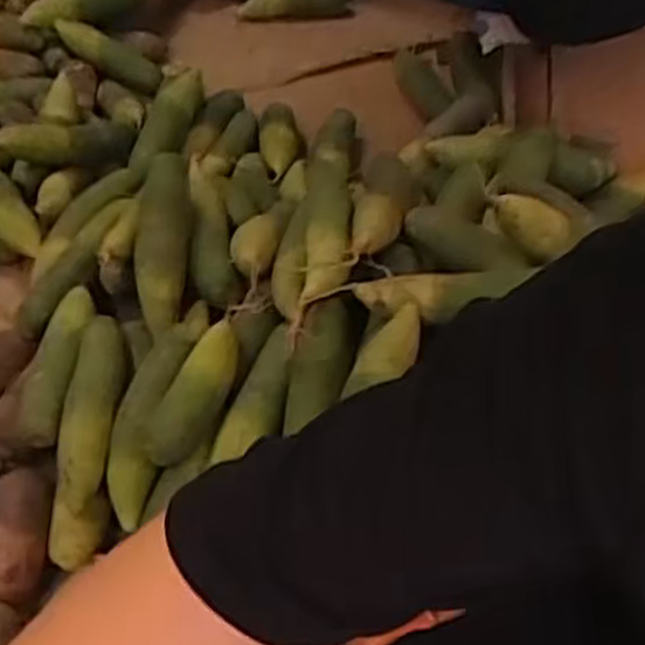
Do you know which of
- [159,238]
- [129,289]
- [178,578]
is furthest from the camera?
[129,289]

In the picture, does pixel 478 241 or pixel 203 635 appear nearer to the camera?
pixel 203 635

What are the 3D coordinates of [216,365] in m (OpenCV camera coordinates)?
(-0.106, 0.043, 0.900)

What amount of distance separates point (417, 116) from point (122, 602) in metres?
1.09

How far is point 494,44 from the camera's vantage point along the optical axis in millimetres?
1229

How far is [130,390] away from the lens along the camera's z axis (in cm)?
91.6

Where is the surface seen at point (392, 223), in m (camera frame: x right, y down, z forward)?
(0.074, -0.105, 0.949)

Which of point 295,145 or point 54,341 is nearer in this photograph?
point 54,341

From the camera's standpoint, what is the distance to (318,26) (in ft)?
5.32

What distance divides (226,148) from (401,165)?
26.1 centimetres

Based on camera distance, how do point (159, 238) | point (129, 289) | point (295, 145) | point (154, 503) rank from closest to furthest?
point (154, 503) → point (159, 238) → point (129, 289) → point (295, 145)

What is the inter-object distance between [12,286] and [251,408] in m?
0.47

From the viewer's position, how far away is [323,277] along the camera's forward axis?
34.95 inches

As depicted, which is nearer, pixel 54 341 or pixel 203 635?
pixel 203 635

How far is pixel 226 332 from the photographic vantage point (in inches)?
36.25

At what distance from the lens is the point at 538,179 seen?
1.04 meters

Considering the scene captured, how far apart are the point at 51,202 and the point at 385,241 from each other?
1.508 feet

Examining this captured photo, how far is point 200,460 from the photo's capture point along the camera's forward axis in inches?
35.75

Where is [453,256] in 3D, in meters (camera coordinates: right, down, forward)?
(0.141, -0.071, 0.959)

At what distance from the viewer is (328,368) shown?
2.939 ft

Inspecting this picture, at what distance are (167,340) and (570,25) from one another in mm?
678

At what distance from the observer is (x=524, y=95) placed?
1.31 m

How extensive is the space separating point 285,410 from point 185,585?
541mm
